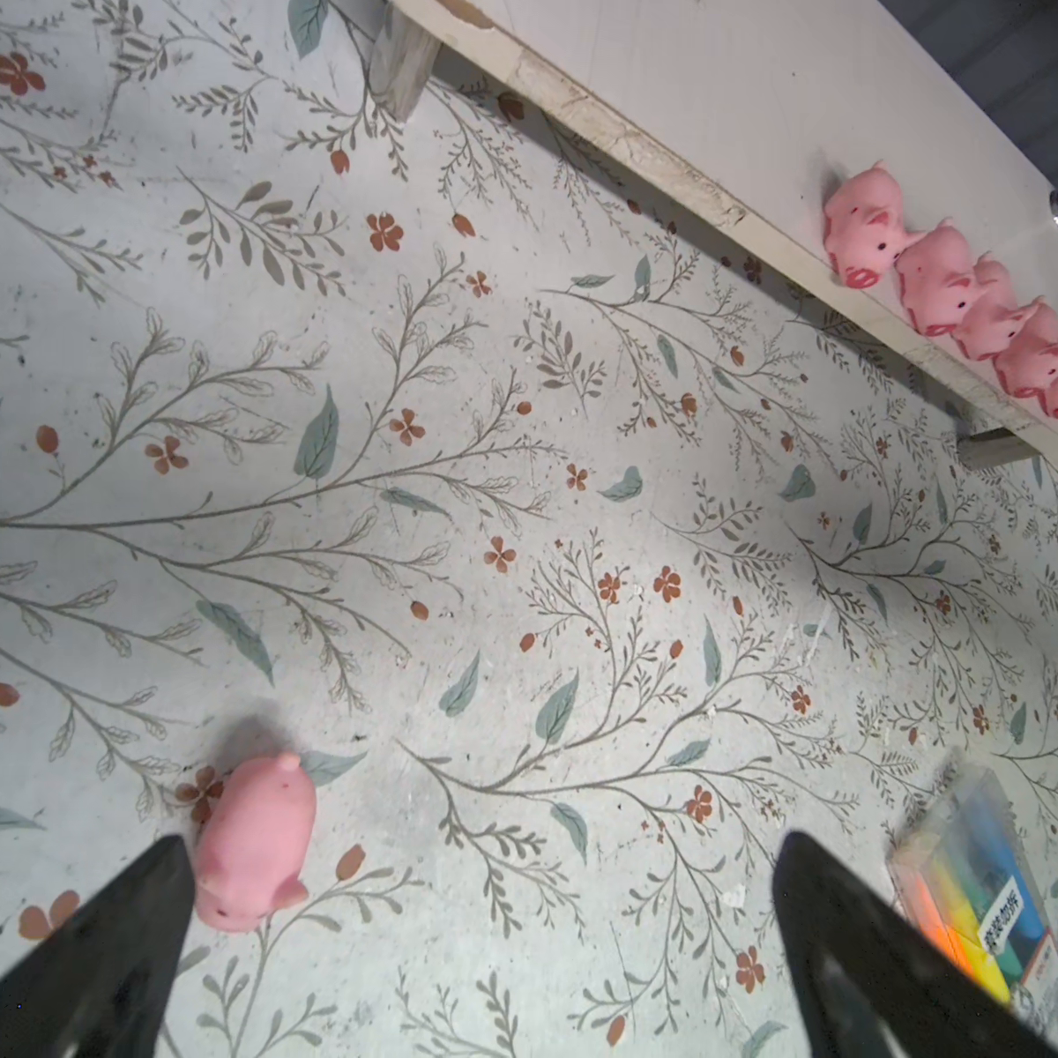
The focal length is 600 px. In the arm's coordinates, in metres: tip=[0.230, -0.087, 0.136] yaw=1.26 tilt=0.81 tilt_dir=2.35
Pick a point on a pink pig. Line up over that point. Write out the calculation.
Pink pig: at (249, 857)
Where the gripper would land: (314, 769)
Error right in the image ≈ -0.023 m
Error up in the image ≈ -0.018 m
Image right, in the arm's axes = (cos(yaw), sin(yaw)) = (cos(1.26), sin(1.26)) = (0.306, 0.952)
Image up, in the arm's axes = (-sin(yaw), cos(yaw)) = (-0.952, 0.306)
Move = error right × image right + error up × image up = -0.023 × (0.306, 0.952) + (-0.018) × (-0.952, 0.306) = (0.010, -0.027) m
Target = tip + move = (0.230, -0.087) + (0.010, -0.027) = (0.240, -0.114) m
Distance to move = √(0.010² + (-0.027)²) = 0.029 m
Already lined up (within 0.02 m)? 0.029 ≥ 0.02, so no
